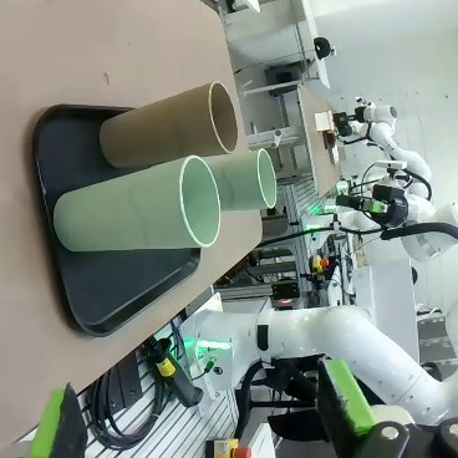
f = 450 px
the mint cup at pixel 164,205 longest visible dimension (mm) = 171
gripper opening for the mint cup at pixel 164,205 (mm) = 71
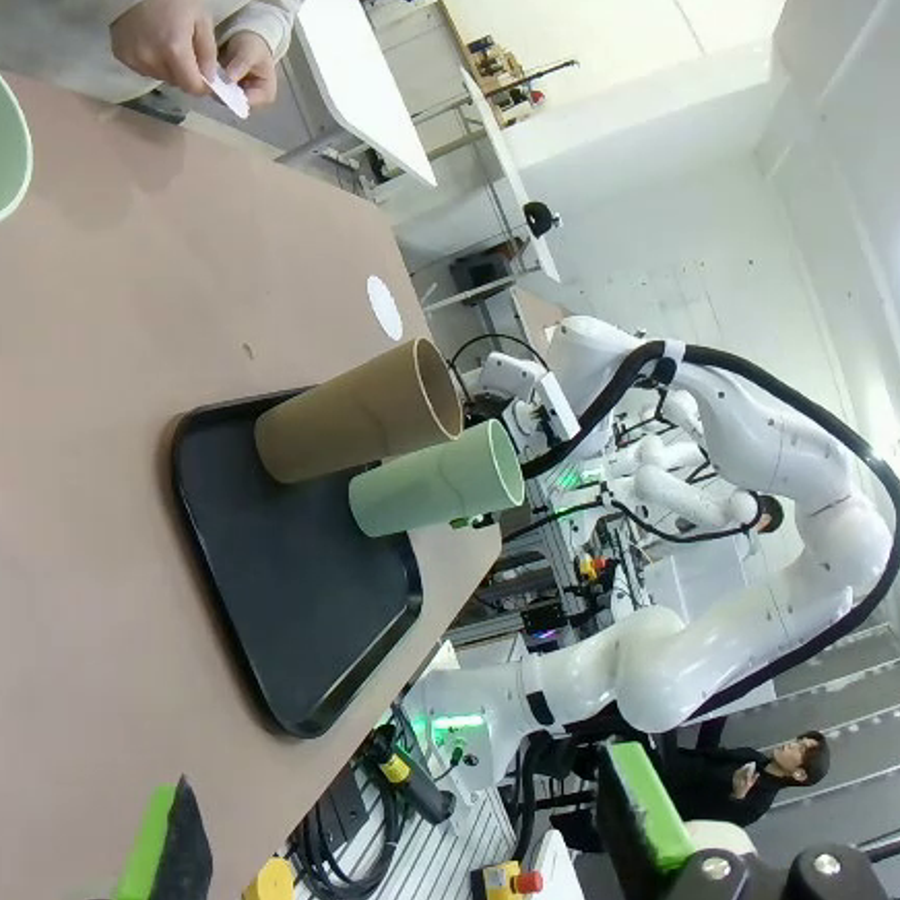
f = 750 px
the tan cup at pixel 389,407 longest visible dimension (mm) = 171
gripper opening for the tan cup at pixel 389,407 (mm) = 71
